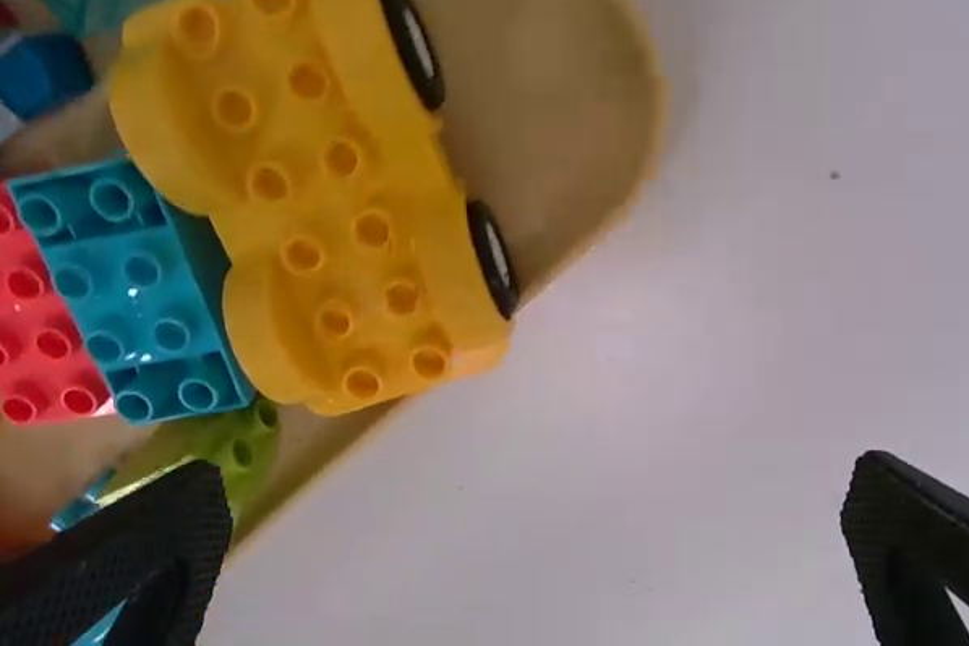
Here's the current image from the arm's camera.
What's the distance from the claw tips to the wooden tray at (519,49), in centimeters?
About 9.5 centimeters straight-line.
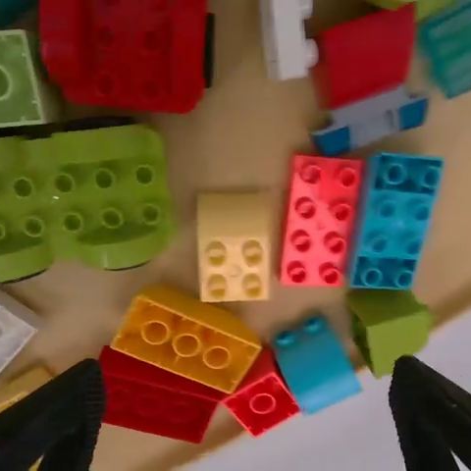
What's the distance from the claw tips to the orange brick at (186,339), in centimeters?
About 10.1 centimeters straight-line.
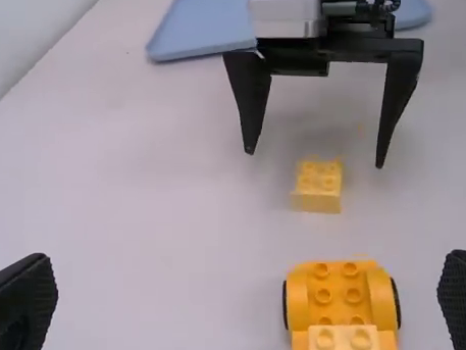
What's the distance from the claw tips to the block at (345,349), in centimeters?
About 11.5 centimeters straight-line.
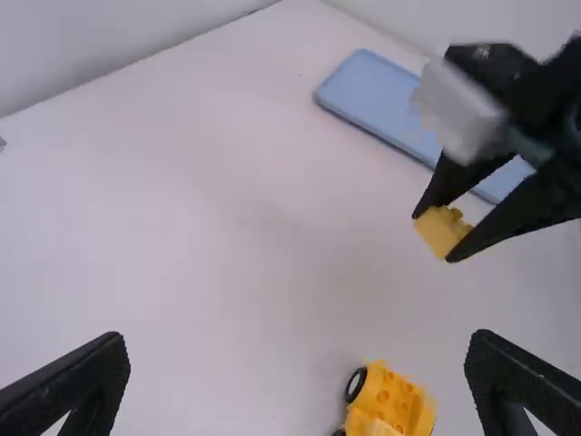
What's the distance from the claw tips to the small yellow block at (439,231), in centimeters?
About 16.9 centimeters straight-line.
